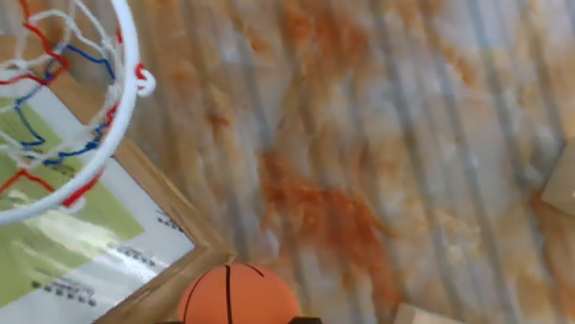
distance camera the spot at (502,72)
=> Around 54.3 cm
Now find how far the spot at (286,46) is from the spot at (149,139).
=> Around 14.5 cm
If I drew a straight line from the spot at (502,72) to the spot at (389,14), how long would it be?
=> Around 10.8 cm
Tell me how far it is between the spot at (514,166) and the spot at (322,125).
=> Around 16.4 cm
At what distance from the camera does the spot at (514,166) appear?
=> Around 53.6 cm
What's the range from the camera to the spot at (149,139)?
=> Around 53.1 cm
How far into the scene is the spot at (389,14), counting from the camera?
=> Around 54.6 cm
